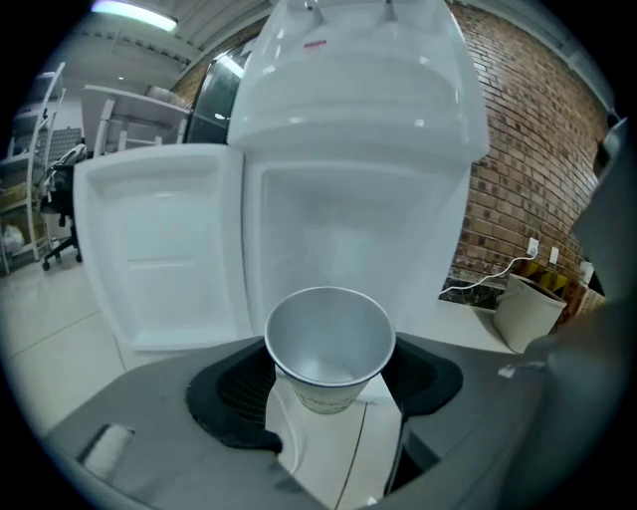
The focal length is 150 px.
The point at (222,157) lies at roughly 14.8 cm from the camera.
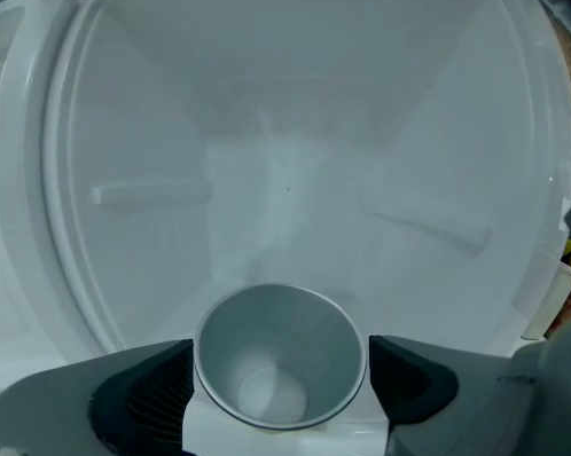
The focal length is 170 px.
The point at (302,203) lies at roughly 23.6 cm from the camera.
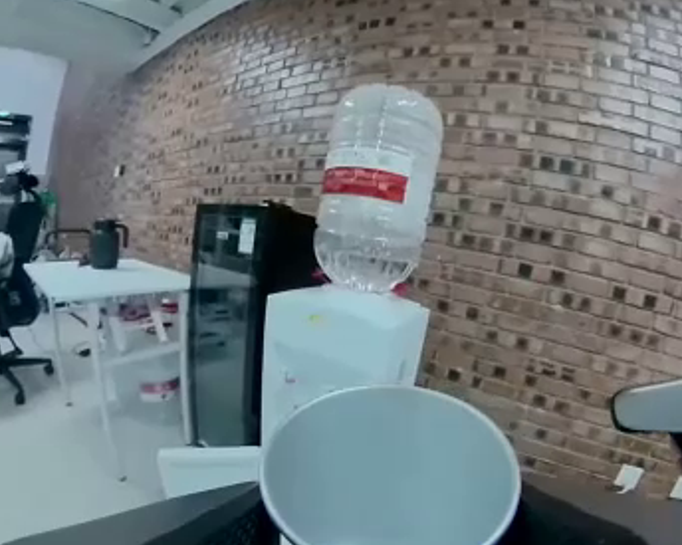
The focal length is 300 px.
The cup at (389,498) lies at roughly 9.7 cm from the camera.
